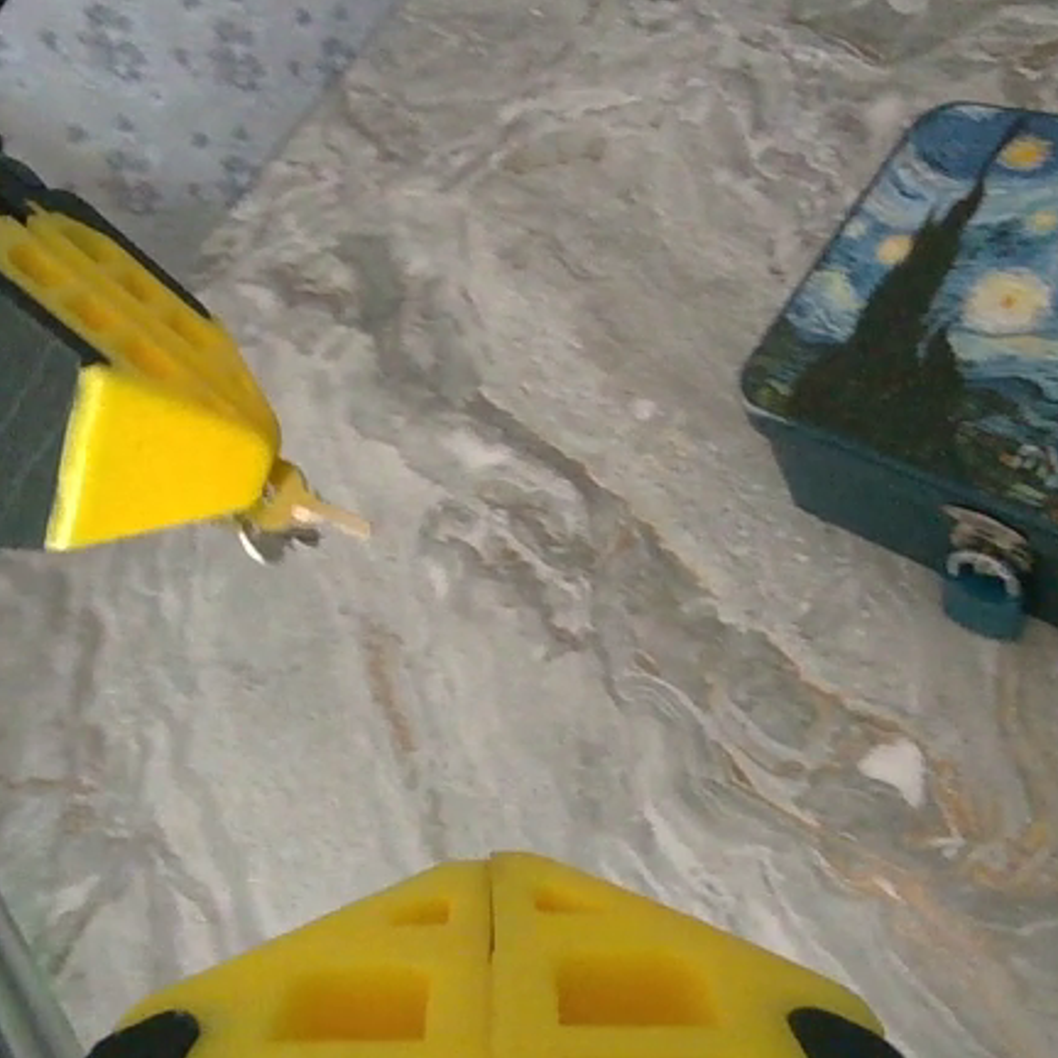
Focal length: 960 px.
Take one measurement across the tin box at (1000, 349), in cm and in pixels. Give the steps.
Real span ≈ 16.9 cm
Edges: (1000, 108), (1000, 637)
Apparent span = 637 − 108 = 529 px
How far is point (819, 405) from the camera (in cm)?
29.1
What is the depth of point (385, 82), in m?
0.612
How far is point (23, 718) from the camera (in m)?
0.514
